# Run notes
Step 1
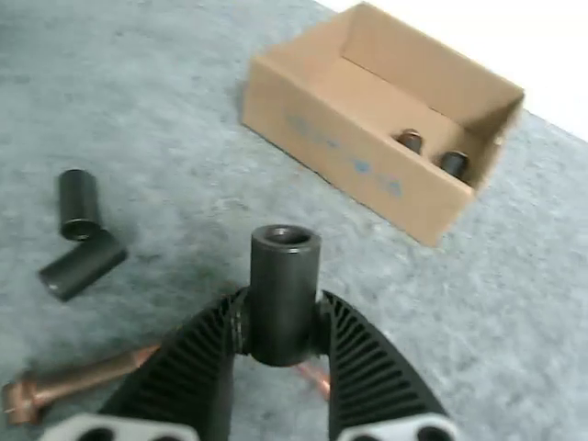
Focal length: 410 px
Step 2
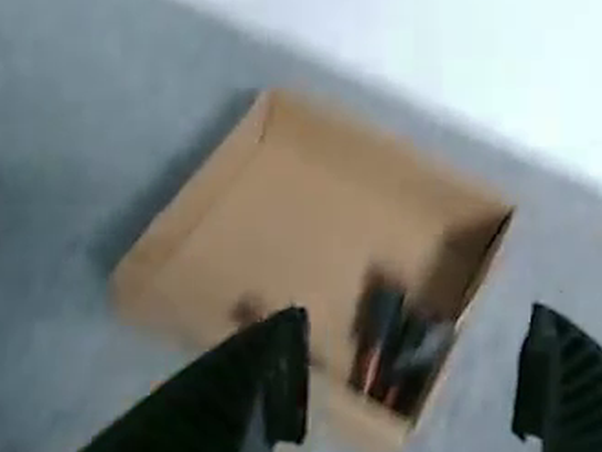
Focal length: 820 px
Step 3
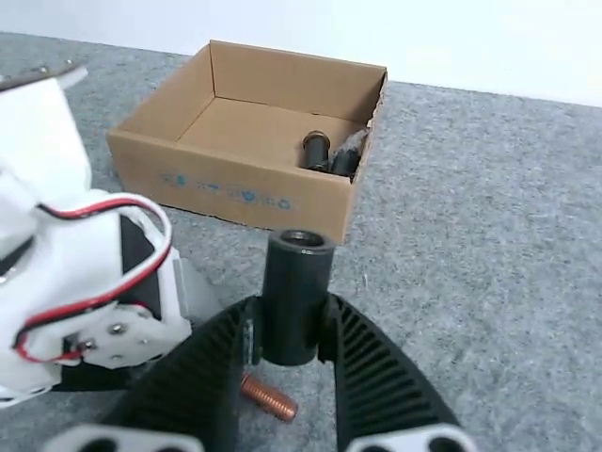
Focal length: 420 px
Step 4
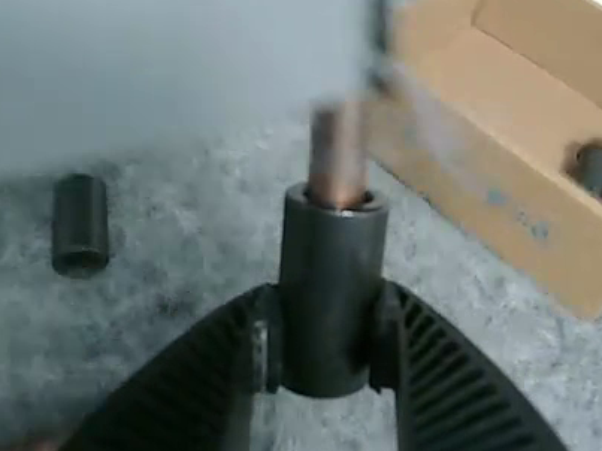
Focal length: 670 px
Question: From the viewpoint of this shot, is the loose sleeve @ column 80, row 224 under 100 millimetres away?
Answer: no

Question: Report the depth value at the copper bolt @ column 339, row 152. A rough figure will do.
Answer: 105 millimetres

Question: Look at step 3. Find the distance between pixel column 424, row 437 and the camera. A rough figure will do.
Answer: 73 millimetres

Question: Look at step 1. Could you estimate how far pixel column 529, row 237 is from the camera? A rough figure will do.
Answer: 287 millimetres

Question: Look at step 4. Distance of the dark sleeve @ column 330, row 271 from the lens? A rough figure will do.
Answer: 108 millimetres

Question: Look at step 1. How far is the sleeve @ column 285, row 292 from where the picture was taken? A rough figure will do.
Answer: 108 millimetres

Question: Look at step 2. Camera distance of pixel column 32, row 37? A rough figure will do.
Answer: 528 millimetres

